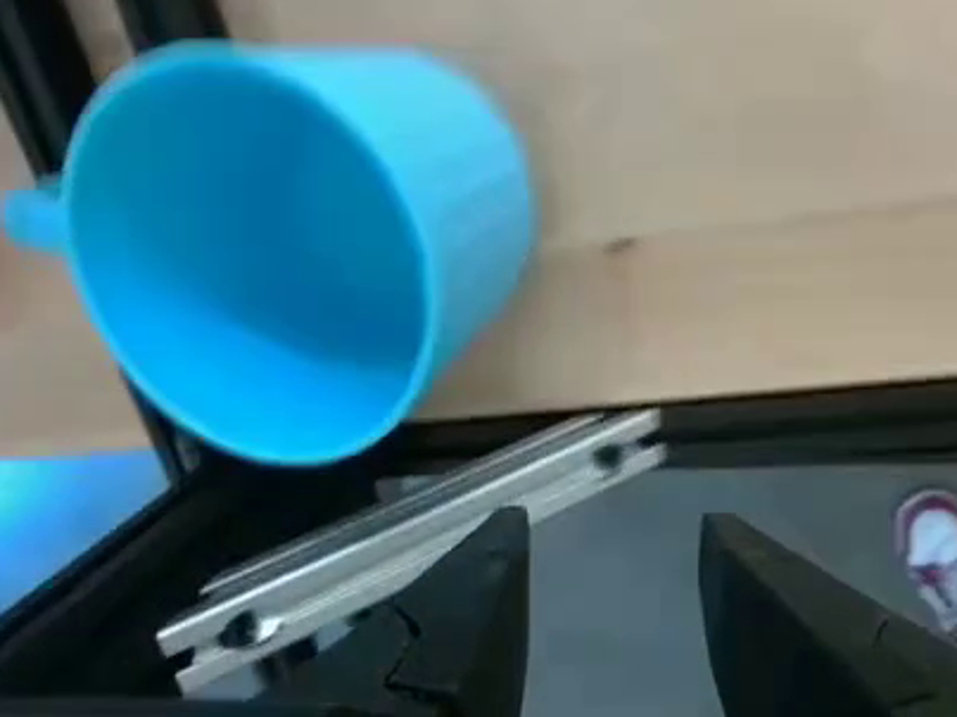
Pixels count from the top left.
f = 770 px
Taken left-right from the claw, the blue cup at pixel <283, 243> is located 0.093 meters left.
Counting only the direction the gripper points, the blue cup at pixel <283, 243> is ahead of the jaw tips by 0.142 meters.
